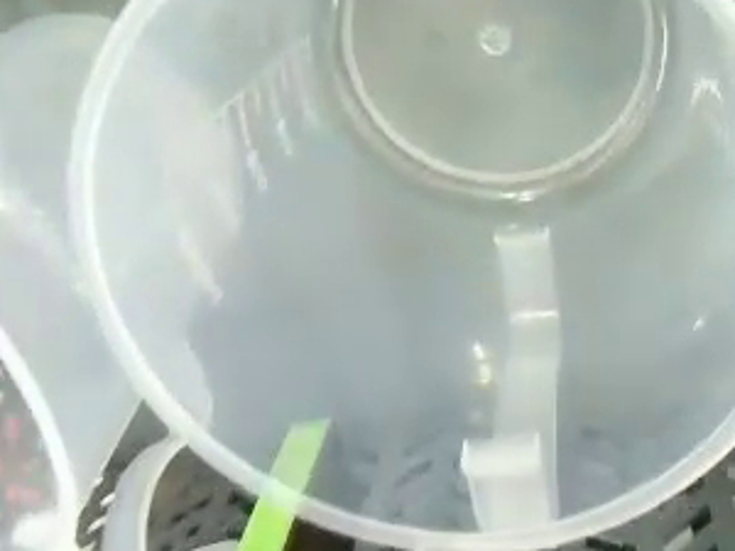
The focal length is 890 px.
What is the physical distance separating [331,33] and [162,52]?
10.4cm

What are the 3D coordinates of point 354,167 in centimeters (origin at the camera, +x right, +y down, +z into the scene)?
(-0.3, -2.5, 20.6)

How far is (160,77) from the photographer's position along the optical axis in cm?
11.9

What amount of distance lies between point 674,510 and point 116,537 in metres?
0.127

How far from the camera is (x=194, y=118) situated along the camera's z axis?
0.137 metres

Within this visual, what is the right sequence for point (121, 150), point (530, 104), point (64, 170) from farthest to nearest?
point (530, 104) → point (64, 170) → point (121, 150)

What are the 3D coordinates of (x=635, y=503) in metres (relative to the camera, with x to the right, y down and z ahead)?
(0.036, 0.032, 0.117)

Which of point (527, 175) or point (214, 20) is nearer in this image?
point (214, 20)

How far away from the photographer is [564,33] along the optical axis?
202 millimetres

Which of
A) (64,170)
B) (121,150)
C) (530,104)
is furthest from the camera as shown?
(530,104)

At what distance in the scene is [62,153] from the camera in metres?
0.161

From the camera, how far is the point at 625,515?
0.387ft

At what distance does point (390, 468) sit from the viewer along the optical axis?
0.428 feet

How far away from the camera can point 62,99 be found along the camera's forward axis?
172 millimetres

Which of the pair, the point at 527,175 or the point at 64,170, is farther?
the point at 527,175

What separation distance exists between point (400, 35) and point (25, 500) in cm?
13.7

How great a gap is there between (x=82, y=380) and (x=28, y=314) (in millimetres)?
16

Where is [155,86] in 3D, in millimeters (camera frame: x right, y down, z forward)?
(-30, -25, 118)

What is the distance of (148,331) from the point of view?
0.124 metres

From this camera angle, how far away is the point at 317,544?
12.2 cm

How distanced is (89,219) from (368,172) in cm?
10.6

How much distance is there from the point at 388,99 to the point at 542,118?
0.127 ft
